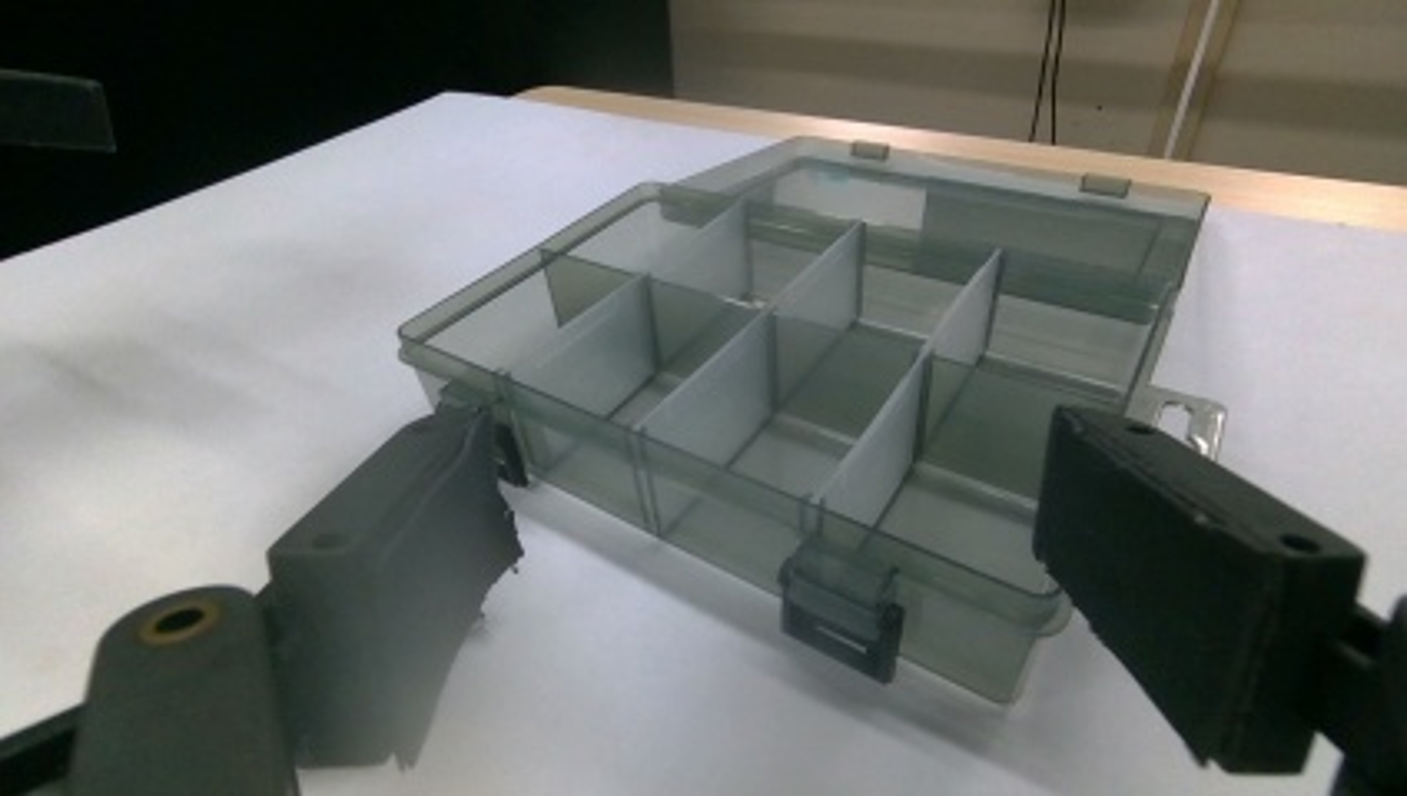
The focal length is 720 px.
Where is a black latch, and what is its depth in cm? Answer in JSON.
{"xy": [841, 615], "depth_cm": 15.1}
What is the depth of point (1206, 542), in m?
0.07
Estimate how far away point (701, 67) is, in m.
1.71
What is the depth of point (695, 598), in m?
0.18
